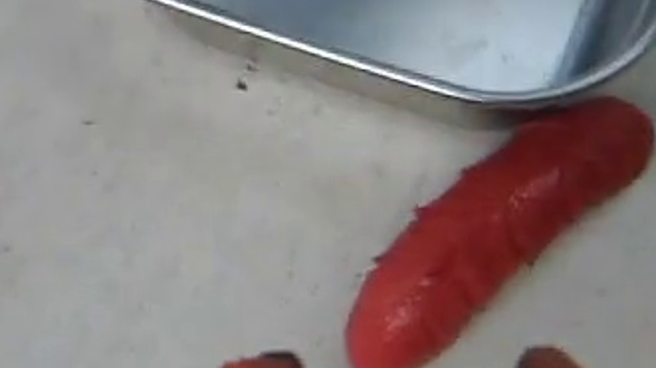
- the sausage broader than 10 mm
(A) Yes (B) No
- (A) Yes
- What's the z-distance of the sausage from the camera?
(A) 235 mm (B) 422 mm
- (A) 235 mm
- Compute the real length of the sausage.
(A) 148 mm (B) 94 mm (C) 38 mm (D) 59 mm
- (B) 94 mm
